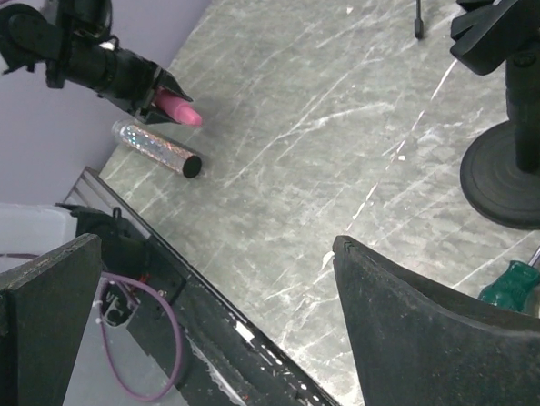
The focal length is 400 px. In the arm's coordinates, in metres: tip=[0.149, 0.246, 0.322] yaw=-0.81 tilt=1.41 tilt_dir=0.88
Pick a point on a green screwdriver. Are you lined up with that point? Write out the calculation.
Green screwdriver: at (507, 293)
Where the gripper would land if lowered straight down: (414, 341)
Gap right in the image ≈ 0.085 m
Gap up in the image ≈ 0.027 m
Image right, in the arm's axes = (cos(yaw), sin(yaw)) = (cos(-0.81), sin(-0.81)) = (0.689, -0.724)
Image up, in the arm's axes = (-sin(yaw), cos(yaw)) = (0.724, 0.689)
Move = gap right · image right + gap up · image up = 0.085 · (0.689, -0.724) + 0.027 · (0.724, 0.689) = (0.078, -0.043) m
Target = tip + move = (0.149, 0.246) + (0.078, -0.043) = (0.227, 0.203) m
Length of the move = √(0.078² + (-0.043)²) = 0.089 m
Lined up (within 0.02 m)? 0.089 ≥ 0.02, so no
